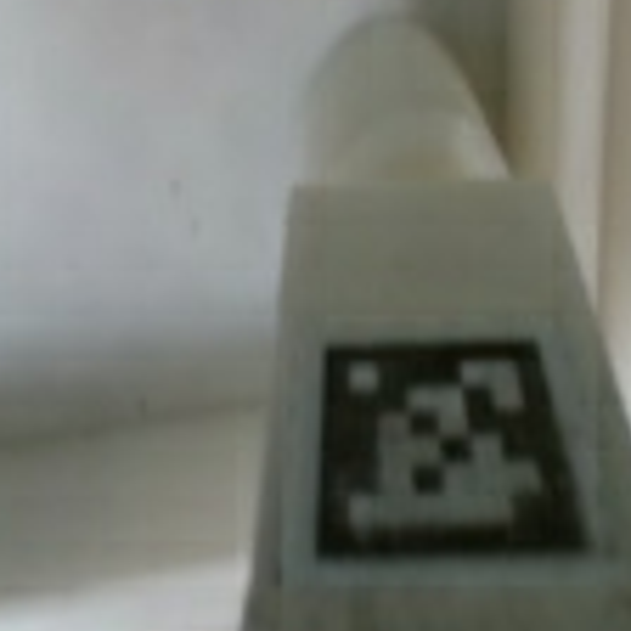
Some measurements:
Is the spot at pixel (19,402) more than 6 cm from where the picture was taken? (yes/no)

Yes

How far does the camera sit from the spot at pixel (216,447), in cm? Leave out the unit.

14.2

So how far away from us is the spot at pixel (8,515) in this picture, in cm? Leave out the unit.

12.6

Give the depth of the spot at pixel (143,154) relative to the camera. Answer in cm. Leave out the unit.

13.6

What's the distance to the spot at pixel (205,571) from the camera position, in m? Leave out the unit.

0.120

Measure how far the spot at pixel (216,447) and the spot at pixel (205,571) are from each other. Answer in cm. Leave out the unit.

2.3

